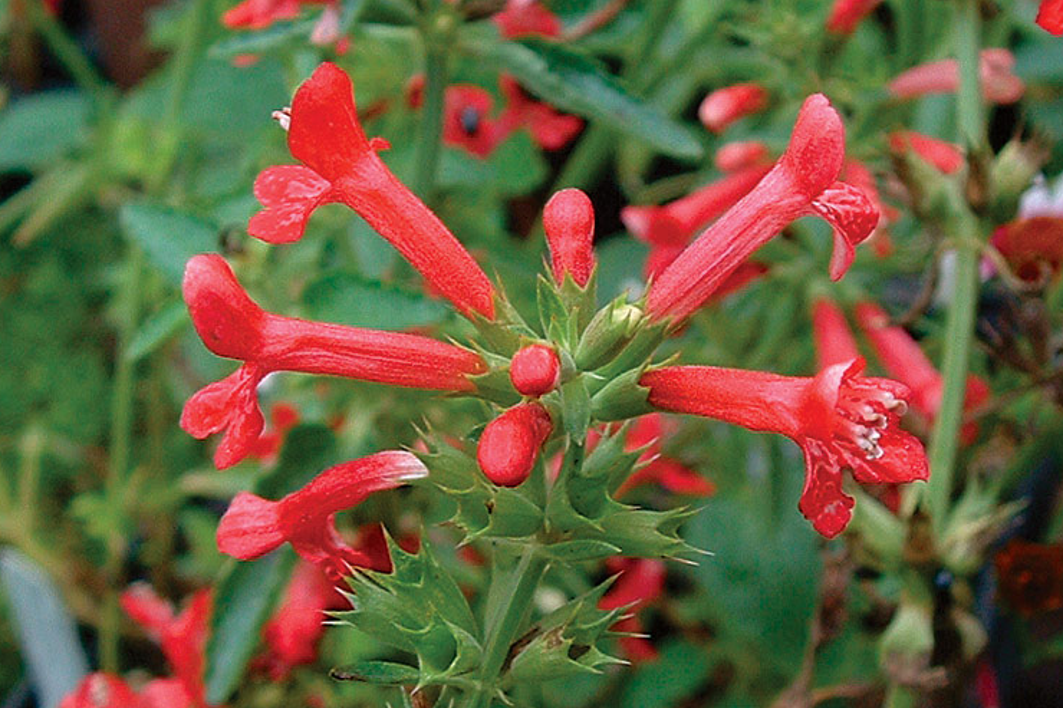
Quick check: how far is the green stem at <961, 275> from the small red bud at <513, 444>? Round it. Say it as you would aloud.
Eight centimetres.
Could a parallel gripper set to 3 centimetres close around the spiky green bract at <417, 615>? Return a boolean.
True
